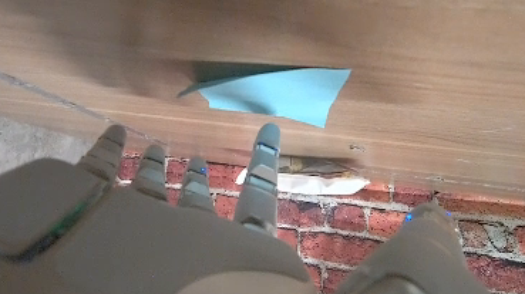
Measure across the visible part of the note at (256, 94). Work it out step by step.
Real size ≈ 8.3 cm
Edge pixels: (183, 91), (335, 98)
Size in the image = √((335 − 183)² + (98 − 91)²) = 152 px
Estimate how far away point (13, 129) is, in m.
0.497
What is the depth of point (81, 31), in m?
0.126
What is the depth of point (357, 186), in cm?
41.3
